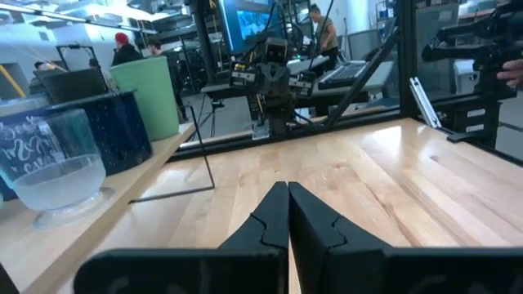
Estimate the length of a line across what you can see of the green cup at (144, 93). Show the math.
Real size ≈ 12.3 cm
Edges: (137, 60), (155, 140)
Size in pixels = sqrt((155 - 137)^2 + (140 - 60)^2) = 82 px
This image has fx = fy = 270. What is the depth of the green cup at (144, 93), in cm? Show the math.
Distance = focal length * real size / size in pixels = 270 * 12.3 / 82 = 40.5 cm
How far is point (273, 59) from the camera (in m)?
0.581
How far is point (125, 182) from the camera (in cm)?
28.2
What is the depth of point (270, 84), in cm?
51.5
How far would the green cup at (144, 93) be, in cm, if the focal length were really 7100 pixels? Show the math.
Distance = focal length * real size / size in pixels = 7100 * 12.3 / 82 = 1065.0 cm
